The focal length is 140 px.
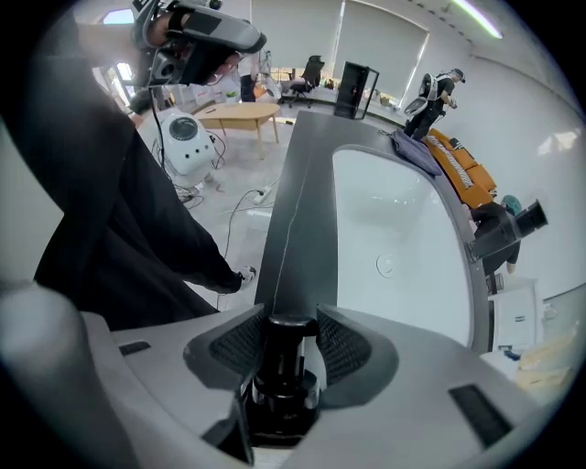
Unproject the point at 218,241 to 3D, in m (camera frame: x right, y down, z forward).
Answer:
(-0.534, 0.045, 0.921)

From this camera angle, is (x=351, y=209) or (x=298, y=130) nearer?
(x=298, y=130)

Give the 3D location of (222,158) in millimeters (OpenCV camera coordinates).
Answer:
(-744, -802, 1254)

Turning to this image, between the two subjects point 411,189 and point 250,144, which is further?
point 250,144

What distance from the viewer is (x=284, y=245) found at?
0.485 feet

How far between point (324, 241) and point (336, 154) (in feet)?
0.645

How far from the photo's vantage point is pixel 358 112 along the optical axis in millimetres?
2100

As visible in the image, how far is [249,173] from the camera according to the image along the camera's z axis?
120.0 cm

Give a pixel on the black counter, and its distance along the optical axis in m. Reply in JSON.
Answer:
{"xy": [307, 212], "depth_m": 0.169}

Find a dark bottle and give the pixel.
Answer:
(286, 366)

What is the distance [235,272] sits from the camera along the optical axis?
813mm

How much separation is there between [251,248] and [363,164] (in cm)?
81.9

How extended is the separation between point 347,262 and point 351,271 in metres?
0.022

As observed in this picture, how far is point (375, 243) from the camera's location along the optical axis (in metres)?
0.322

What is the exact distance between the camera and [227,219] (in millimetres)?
996

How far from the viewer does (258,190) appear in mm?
1078

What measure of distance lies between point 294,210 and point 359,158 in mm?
229

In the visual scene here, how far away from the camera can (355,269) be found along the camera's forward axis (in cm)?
29.6

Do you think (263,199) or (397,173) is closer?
(397,173)
